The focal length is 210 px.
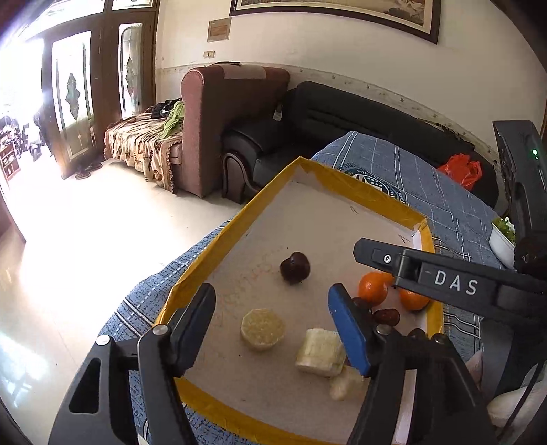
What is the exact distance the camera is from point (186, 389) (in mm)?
96

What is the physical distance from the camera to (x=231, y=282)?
7.26 inches

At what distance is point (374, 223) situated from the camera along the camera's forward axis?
29.3 centimetres

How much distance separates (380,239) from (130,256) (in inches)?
50.27

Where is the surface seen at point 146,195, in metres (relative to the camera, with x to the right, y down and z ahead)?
(-1.002, -0.224, 1.456)

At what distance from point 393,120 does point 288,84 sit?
37.63 inches

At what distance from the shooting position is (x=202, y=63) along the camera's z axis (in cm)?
182.5

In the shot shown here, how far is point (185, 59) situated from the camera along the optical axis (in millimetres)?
1862

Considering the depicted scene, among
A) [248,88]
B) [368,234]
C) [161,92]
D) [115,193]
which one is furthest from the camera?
[161,92]

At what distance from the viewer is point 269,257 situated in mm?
213

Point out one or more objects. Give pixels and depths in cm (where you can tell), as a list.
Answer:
- pale round slice (262, 329): 13.0 cm
- black sofa (342, 116): 135.6 cm
- brown armchair (225, 116): 118.5 cm
- red bag (461, 170)
- dark plum (295, 268): 18.8 cm
- red date (386, 317): 16.5 cm

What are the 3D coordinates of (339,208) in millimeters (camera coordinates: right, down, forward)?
(97, -21, 299)

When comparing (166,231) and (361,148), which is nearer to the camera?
(361,148)

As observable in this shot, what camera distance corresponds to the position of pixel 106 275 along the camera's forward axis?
35.91 inches

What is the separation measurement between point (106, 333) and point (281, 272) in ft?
0.597

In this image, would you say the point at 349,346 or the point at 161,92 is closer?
the point at 349,346

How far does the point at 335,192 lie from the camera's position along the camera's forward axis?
0.316 m

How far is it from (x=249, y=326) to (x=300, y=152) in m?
1.364
